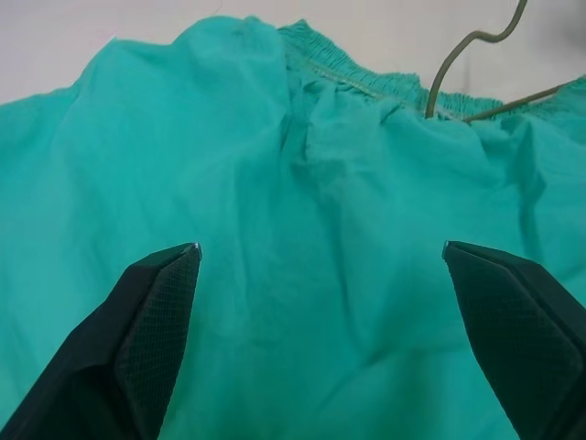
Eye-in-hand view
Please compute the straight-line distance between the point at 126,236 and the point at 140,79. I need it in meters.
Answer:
0.114
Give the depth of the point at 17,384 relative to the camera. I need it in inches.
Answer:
5.0
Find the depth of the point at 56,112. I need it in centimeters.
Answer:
21.7
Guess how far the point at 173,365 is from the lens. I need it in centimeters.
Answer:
8.2
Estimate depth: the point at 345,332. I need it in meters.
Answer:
0.141
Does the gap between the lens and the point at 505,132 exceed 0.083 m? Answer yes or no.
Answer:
Yes.
